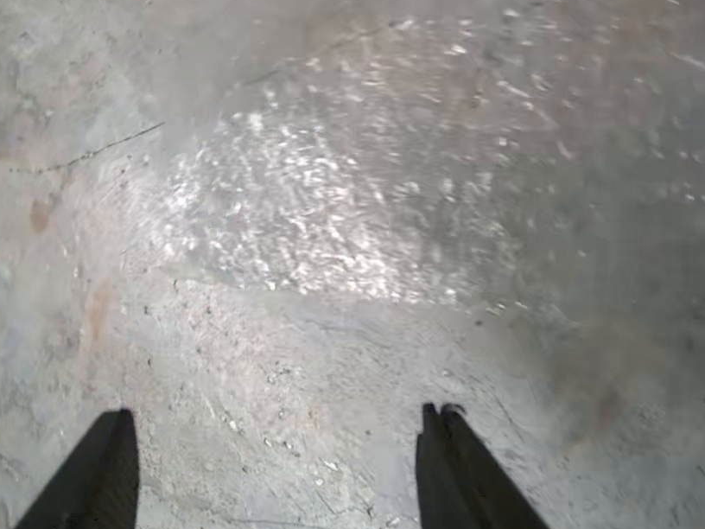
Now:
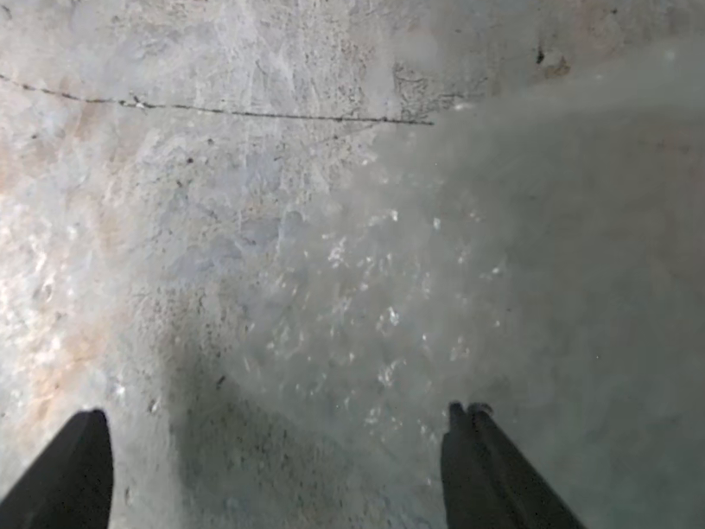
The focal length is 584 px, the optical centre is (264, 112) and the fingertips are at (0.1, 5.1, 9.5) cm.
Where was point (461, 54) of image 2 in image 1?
[238, 40]
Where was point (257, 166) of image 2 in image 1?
[156, 158]
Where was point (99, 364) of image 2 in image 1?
[113, 299]
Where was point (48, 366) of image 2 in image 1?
[90, 309]
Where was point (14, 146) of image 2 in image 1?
[44, 203]
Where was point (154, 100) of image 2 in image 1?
[97, 148]
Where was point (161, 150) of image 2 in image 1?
[108, 172]
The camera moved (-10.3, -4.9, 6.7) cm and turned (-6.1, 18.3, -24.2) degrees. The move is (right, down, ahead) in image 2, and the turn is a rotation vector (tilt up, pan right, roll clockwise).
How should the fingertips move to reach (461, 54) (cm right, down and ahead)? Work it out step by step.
Same point in image 1: (238, 40)
Lens distortion: small
Without the rotation = (238, 40) rotated by (6.1, -18.3, 24.2) degrees = (94, -75)
Shift in x = 94 - 461 = -367 px
Pixels from centre = 94 - 264 = -170 px
Depth = (focal length * move right - pixels from centre * move ahead) / shift = (584 * (-10.3) - (-170) * 6.7) / (-367) = (-6015.2 - (-1139)) / (-367) = -4876.2 / (-367) = 13.3 cm
Right of the camera = (x - centre x) * depth / focal length = (461 - 264) * 13.3 / 584 = 4.5 cm
Down from the camera = (y - centre y) * depth / focal length = (54 - 112) * 13.3 / 584 = -1.3 cm
From the fingertips = (right, down, depth) - fingertips = (4.5, -1.3, 13.3) - (0.1, 5.1, 9.5) = (4.4, -6.4, 3.8) cm
Would the fingertips close on that exact spot? no
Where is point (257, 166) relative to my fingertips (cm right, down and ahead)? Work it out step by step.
Same point in image 1: (156, 158)
Lens distortion: small
Without the rotation = (156, 158) rotated by (6.1, -18.3, 24.2) degrees = (-49, 2)
Shift in x = -49 - 257 = -306 px
Pixels from centre = -49 - 264 = -313 px
Depth = (focal length * move right - pixels from centre * move ahead) / shift = (584 * (-10.3) - (-313) * 6.7) / (-306) = (-6015.2 - (-2097.1)) / (-306) = -3918.1 / (-306) = 12.8 cm
Right of the camera = (x - centre x) * depth / focal length = (257 - 264) * 12.8 / 584 = -0.2 cm
Down from the camera = (y - centre y) * depth / focal length = (166 - 112) * 12.8 / 584 = 1.2 cm
From the fingertips = (right, down, depth) - fingertips = (-0.2, 1.2, 12.8) - (0.1, 5.1, 9.5) = (-0.3, -3.9, 3.3) cm
Would the fingertips close on that exact spot? no
